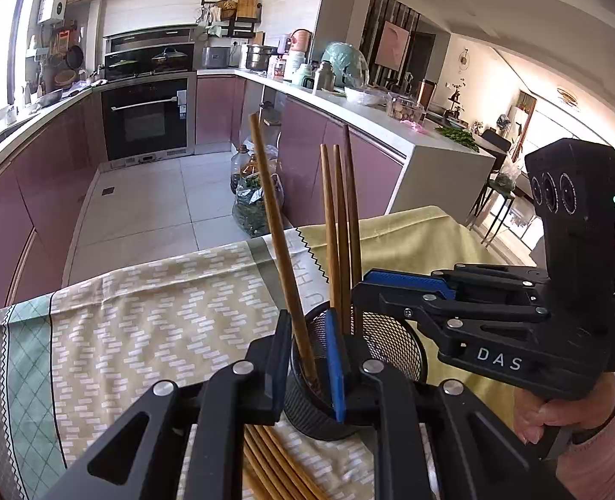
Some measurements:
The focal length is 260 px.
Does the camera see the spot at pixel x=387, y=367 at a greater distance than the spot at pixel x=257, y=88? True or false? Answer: False.
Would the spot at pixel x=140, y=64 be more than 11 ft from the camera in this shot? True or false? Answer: False.
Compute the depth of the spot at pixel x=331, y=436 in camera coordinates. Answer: The spot at pixel x=331, y=436 sits about 0.6 ft away.
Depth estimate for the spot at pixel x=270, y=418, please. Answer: Approximately 0.2 ft.
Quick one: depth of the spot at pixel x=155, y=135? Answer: 6.0 ft, roughly.
